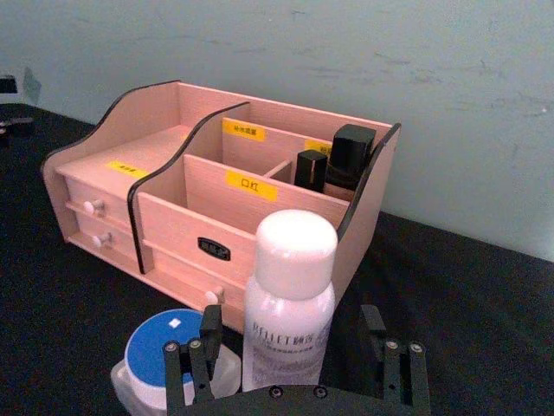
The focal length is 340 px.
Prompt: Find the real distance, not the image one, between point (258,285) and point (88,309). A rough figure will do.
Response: They're about 21 cm apart.

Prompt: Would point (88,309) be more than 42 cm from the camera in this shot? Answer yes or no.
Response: no

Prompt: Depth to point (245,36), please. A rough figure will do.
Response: That's 45 cm.

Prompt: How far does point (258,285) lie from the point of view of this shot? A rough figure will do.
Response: It's roughly 15 cm from the lens.

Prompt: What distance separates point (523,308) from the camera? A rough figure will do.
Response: Approximately 32 cm.

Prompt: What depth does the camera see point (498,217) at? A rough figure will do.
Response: Depth: 40 cm.

